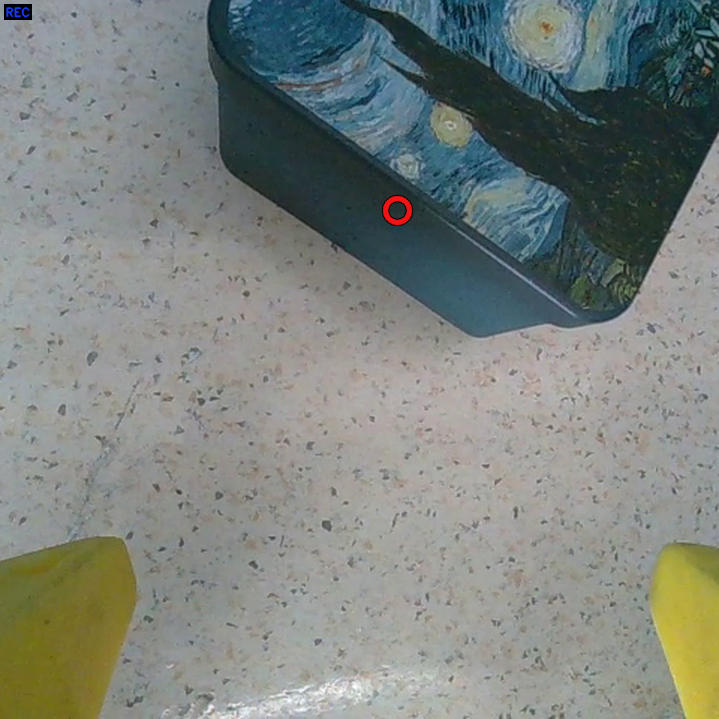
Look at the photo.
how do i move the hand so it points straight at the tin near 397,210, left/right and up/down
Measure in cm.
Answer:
Right by 0.1cm and up by 3.8cm.
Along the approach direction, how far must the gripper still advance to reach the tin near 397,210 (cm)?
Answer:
8.6cm.
